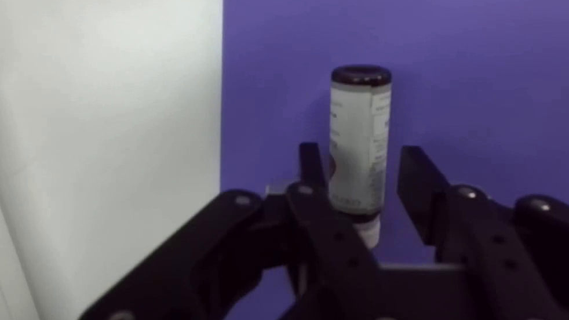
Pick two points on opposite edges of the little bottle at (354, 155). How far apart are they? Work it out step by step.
True size: about 2.3 cm
Edges: (330, 155), (386, 157)
Size in the image = sqrt((386 - 330)^2 + (157 - 155)^2) = 56 px
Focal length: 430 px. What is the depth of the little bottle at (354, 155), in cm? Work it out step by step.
Distance from the camera = focal length * true size / size in the image = 430 * 2.3 / 56 = 17.7 cm
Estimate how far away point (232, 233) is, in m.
0.11
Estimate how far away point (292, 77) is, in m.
0.20
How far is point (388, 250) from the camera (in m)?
0.21
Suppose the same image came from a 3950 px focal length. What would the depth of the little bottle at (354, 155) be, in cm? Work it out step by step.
Distance from the camera = focal length * true size / size in the image = 3950 * 2.3 / 56 = 162.2 cm
